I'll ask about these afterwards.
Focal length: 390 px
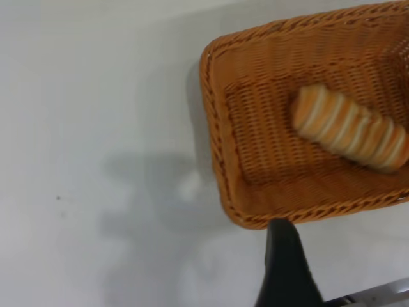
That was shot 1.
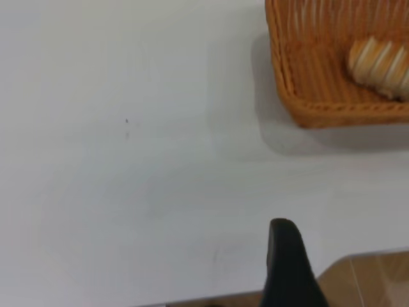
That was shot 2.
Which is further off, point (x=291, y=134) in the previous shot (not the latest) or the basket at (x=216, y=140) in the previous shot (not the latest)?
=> Point (x=291, y=134) in the previous shot (not the latest).
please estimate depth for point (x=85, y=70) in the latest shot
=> Around 56.1 cm.
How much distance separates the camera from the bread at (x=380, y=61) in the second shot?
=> Around 47.6 cm.
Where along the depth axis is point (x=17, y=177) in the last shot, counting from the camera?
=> Around 48.8 cm.
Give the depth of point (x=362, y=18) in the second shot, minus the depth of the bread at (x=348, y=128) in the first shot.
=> 9.7 cm.
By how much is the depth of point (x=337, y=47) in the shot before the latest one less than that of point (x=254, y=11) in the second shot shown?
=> 13.1 cm.
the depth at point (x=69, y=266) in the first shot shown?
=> Around 47.1 cm.
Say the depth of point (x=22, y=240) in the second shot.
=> Around 45.2 cm.
